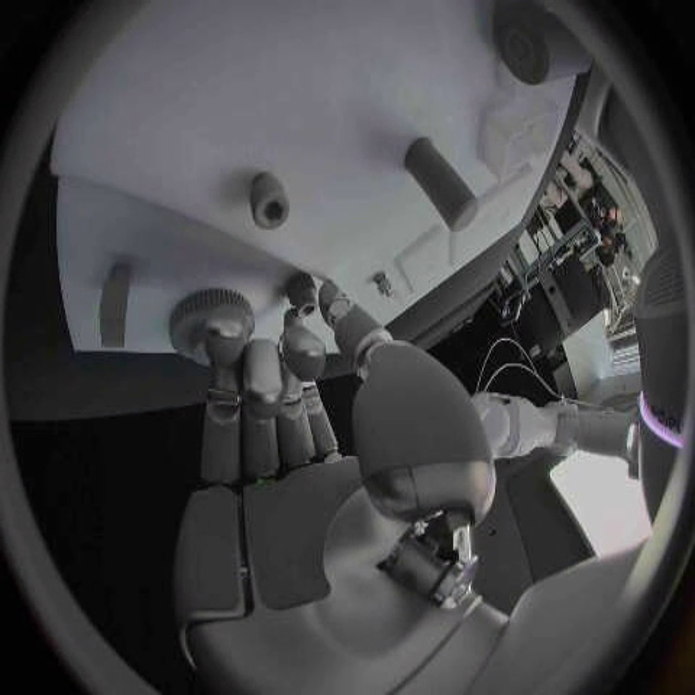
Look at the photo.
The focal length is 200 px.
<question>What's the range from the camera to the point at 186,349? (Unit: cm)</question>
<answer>Its depth is about 10.7 centimetres.</answer>
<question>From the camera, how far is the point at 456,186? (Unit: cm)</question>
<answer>The point at 456,186 sits about 5.9 centimetres away.</answer>
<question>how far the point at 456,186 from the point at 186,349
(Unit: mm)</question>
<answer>Around 166 millimetres, point to point.</answer>
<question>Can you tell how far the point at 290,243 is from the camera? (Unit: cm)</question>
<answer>It's about 9.4 centimetres away.</answer>
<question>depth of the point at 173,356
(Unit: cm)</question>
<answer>It's roughly 13.4 centimetres from the lens.</answer>
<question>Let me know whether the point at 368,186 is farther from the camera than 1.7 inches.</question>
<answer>yes</answer>
